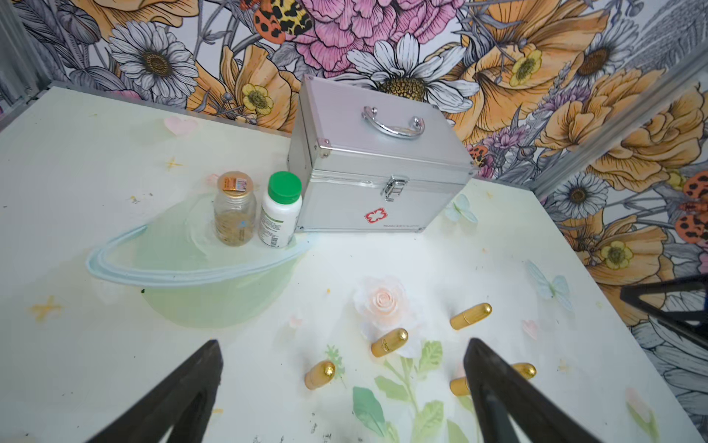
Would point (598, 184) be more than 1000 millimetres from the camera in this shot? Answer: no
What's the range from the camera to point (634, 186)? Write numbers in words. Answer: five hundred ninety-six millimetres
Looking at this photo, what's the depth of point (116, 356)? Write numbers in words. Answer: two hundred forty-six millimetres
